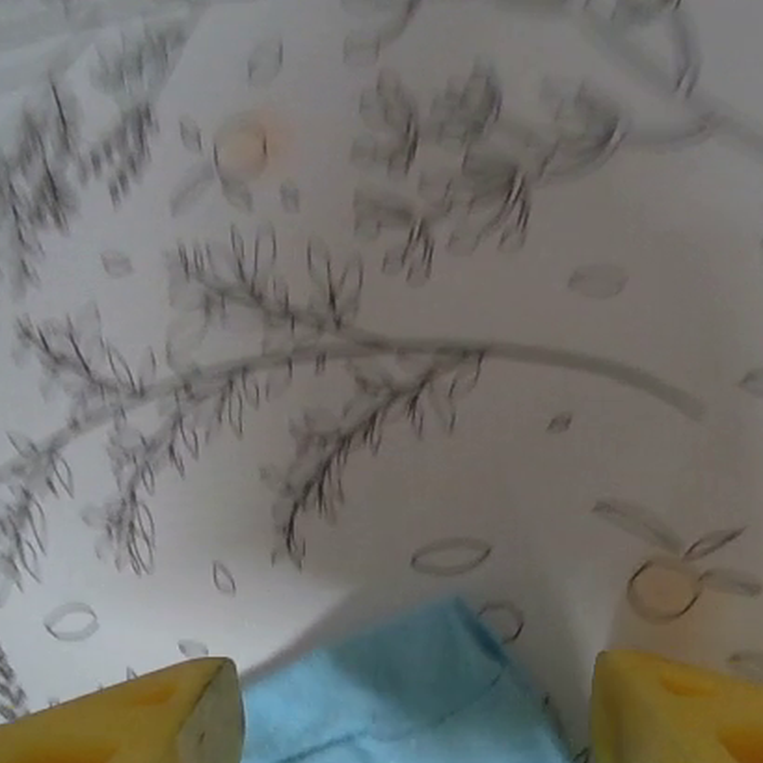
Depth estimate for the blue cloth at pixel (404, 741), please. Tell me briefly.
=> 104 mm or so.
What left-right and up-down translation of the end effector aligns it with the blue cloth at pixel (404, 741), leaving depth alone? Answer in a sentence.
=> Slide 2 mm left and 16 mm down.
